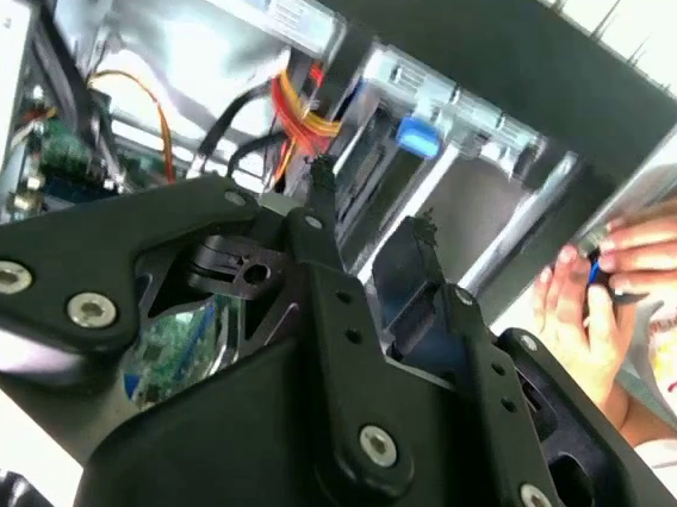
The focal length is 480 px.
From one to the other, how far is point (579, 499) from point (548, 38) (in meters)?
0.137

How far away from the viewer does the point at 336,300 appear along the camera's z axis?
0.088 m

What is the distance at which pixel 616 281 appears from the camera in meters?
0.403

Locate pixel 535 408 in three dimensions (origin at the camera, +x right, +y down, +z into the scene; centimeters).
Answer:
(4.4, 3.5, 10.7)

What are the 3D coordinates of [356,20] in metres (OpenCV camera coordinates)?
(0.006, -0.072, 0.146)

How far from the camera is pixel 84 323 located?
2.45 inches

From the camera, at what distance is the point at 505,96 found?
16.7 cm

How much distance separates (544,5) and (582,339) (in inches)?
14.28

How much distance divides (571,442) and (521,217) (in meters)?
0.125

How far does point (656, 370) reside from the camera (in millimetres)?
624

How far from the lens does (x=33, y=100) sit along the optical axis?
0.269 meters

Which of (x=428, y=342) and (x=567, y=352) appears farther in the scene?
(x=567, y=352)

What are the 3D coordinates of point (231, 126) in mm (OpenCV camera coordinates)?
(-76, -90, 332)

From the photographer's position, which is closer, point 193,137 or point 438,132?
point 438,132

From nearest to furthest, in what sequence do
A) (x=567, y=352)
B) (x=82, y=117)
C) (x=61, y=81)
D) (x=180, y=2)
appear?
1. (x=61, y=81)
2. (x=82, y=117)
3. (x=180, y=2)
4. (x=567, y=352)

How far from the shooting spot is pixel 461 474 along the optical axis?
7.4 cm

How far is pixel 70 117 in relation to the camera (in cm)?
20.5

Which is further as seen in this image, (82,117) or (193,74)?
(193,74)

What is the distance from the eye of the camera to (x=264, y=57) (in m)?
0.308

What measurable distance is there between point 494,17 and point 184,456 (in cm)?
15.3

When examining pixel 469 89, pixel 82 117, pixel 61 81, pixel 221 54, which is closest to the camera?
pixel 469 89

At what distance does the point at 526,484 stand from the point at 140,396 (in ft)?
1.455

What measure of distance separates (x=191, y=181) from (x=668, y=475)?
0.718 meters
